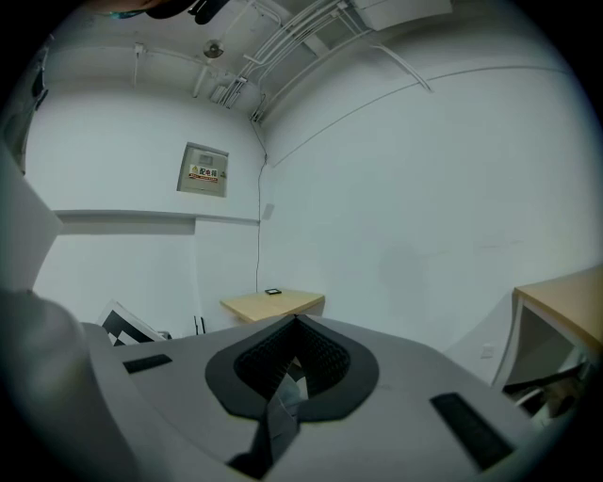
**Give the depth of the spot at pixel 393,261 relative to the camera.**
Approximately 68.7cm

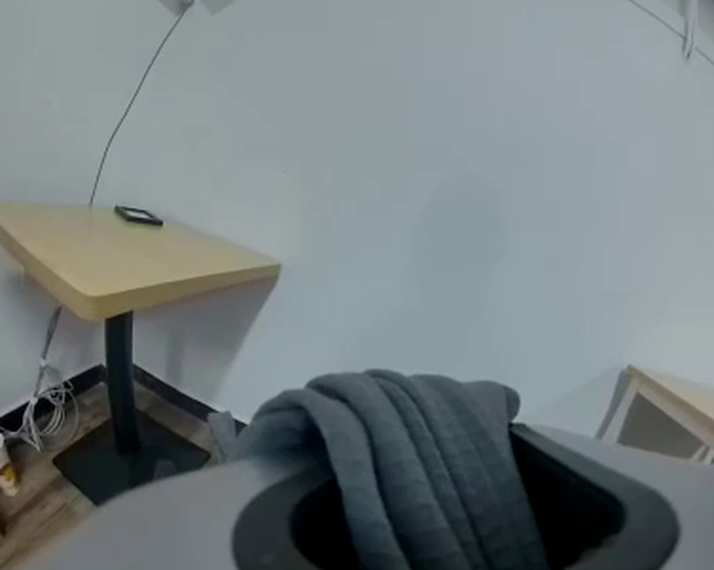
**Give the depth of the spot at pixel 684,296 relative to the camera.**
Approximately 53.9cm

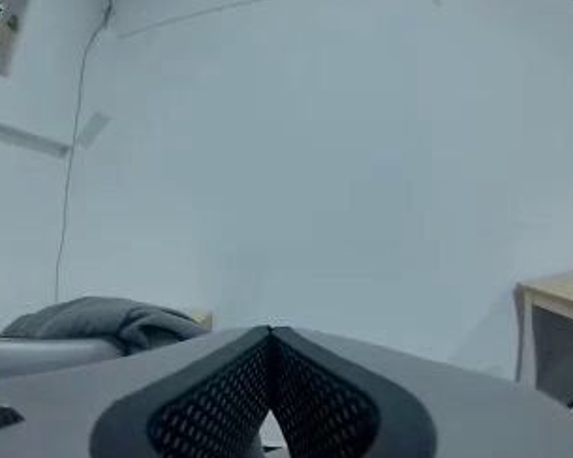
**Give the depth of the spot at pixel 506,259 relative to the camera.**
Approximately 89.4cm

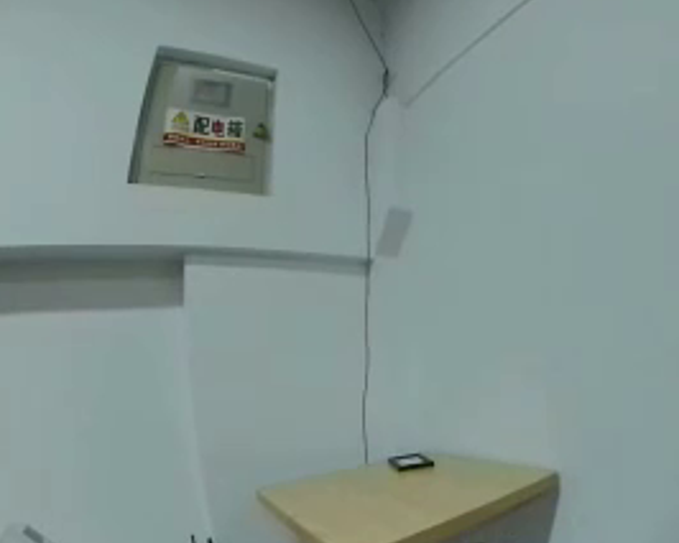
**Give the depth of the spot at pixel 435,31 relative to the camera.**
Approximately 132.9cm

